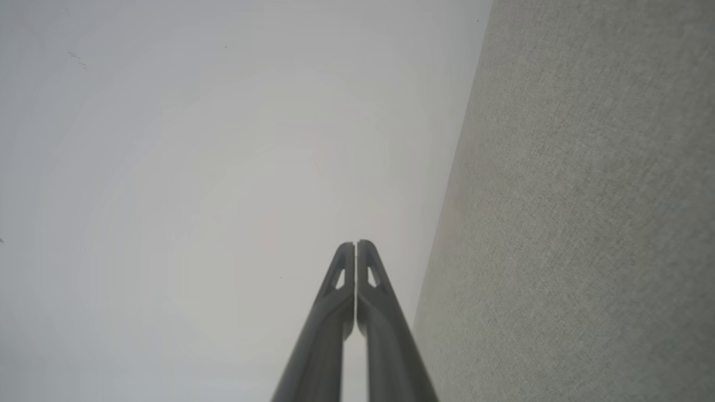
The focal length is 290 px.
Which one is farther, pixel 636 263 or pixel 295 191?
pixel 295 191

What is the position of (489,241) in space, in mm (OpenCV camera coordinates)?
(123, 38, 274)

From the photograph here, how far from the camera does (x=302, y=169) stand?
1.631 feet

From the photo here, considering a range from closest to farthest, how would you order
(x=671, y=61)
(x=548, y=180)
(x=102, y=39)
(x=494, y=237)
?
(x=671, y=61), (x=548, y=180), (x=494, y=237), (x=102, y=39)

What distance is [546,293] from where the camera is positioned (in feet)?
0.639

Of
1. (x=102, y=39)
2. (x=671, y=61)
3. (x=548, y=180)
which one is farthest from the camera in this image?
(x=102, y=39)

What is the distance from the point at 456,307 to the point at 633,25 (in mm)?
301

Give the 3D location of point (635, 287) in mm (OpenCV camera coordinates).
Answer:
(131, 41, 136)

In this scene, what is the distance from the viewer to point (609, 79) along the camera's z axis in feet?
0.498

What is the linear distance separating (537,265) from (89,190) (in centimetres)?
66.2

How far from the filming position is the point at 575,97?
176mm

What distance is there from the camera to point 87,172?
0.473 m

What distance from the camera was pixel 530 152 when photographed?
21.8cm

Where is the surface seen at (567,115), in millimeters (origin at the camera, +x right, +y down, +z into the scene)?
(131, -53, 182)

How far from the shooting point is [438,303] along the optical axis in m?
0.432

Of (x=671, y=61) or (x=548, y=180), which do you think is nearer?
(x=671, y=61)

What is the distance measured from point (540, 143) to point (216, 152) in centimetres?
45.0

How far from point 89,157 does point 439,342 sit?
2.060ft

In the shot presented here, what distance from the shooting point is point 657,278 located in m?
0.127

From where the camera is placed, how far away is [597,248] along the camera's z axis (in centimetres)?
15.7

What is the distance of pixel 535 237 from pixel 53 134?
0.685 meters

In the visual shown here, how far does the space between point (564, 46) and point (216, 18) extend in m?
0.439
